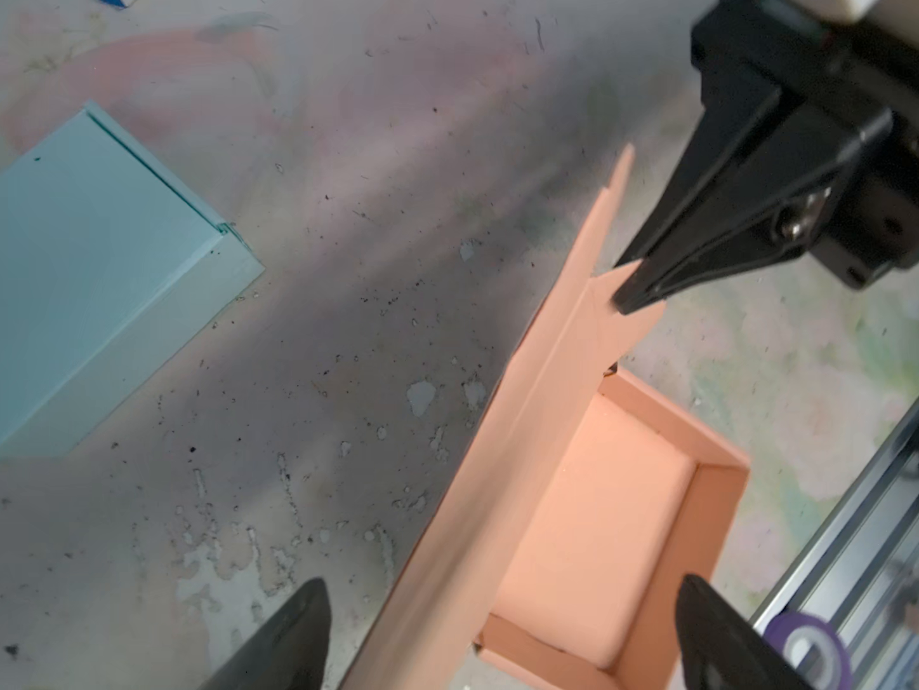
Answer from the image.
tell me up or down in the wrist image to point at the light blue box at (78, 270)
Return JSON.
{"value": "up"}
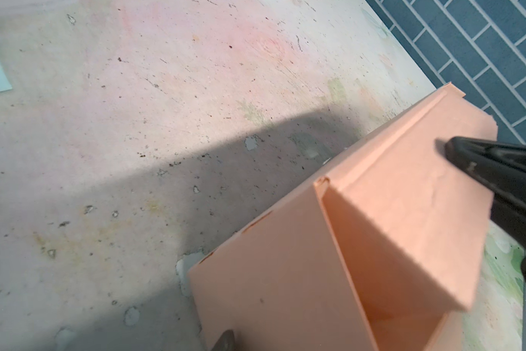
tell me up or down in the wrist image to point at the paper box at (377, 223)
Return JSON.
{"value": "up"}
